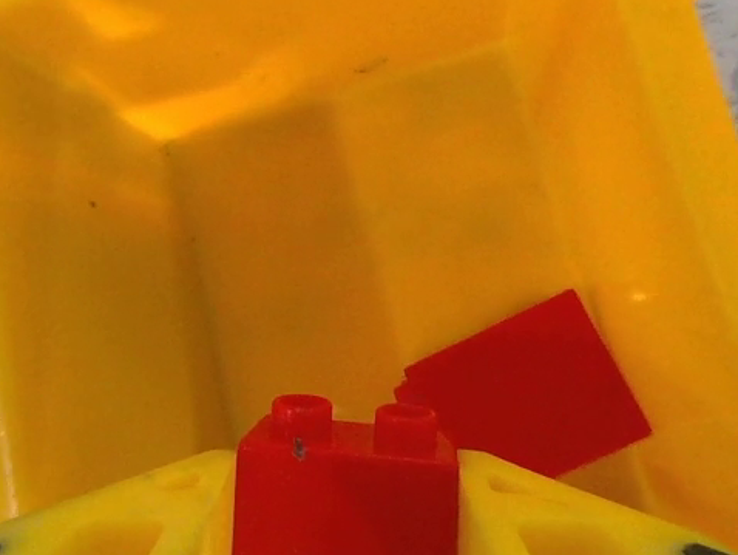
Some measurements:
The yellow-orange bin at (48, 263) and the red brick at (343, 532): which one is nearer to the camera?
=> the red brick
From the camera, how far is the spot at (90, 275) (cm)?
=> roughly 12.3 centimeters
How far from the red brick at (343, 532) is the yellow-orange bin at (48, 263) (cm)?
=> roughly 7.4 centimeters
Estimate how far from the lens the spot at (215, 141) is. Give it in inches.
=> roughly 6.7 inches
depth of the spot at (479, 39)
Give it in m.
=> roughly 0.158 meters
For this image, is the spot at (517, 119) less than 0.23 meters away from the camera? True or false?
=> true
